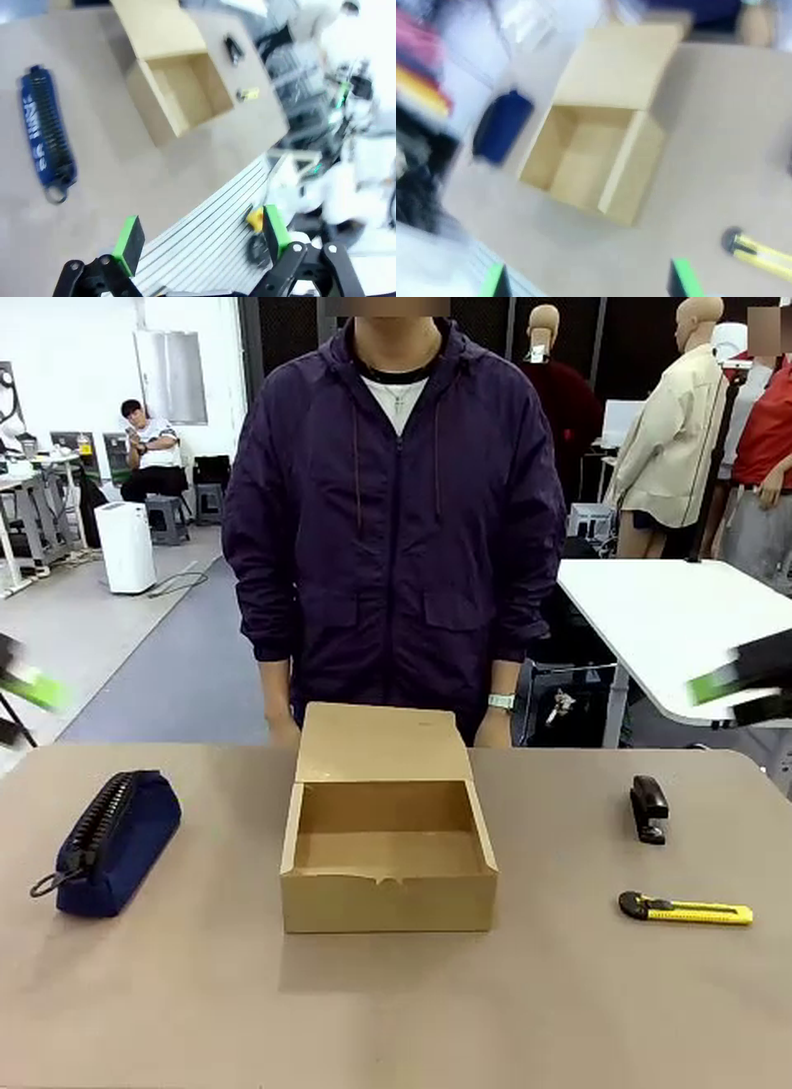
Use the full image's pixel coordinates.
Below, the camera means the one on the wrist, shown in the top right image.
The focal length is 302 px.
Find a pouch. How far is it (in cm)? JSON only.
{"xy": [502, 125], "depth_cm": 77.9}
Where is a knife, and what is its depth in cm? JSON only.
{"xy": [772, 258], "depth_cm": 35.1}
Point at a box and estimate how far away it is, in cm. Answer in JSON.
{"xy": [597, 154], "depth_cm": 61.1}
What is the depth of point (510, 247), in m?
0.674
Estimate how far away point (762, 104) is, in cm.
43.3
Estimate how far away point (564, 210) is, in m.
0.615
